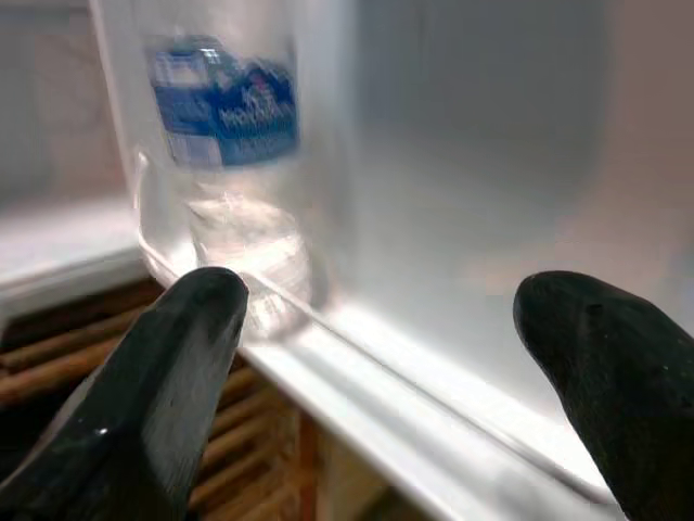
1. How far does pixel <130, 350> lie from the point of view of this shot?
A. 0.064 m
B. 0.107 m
A
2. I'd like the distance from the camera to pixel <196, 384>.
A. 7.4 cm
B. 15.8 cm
A
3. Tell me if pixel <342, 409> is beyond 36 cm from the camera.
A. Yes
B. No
B
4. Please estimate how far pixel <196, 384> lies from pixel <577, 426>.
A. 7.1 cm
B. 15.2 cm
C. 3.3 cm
A
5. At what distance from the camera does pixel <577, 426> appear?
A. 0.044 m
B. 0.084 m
B
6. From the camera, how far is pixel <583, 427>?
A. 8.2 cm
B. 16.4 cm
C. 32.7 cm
A
